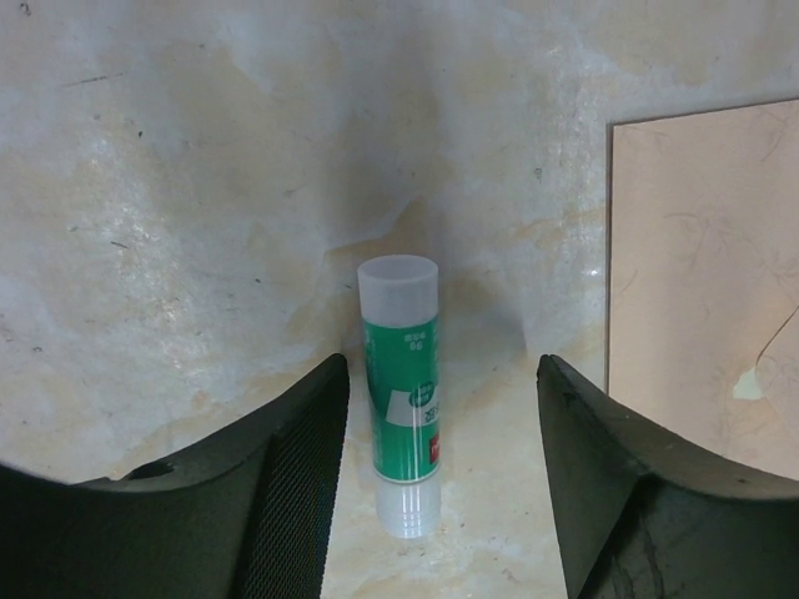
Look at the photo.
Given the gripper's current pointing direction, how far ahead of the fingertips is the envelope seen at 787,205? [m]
0.037 m

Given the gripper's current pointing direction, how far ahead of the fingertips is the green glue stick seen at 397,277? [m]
0.005 m

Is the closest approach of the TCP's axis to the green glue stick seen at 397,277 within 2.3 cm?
No

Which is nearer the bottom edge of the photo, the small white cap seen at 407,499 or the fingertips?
The small white cap seen at 407,499

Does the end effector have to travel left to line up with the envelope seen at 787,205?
No

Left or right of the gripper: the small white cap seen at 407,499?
Left

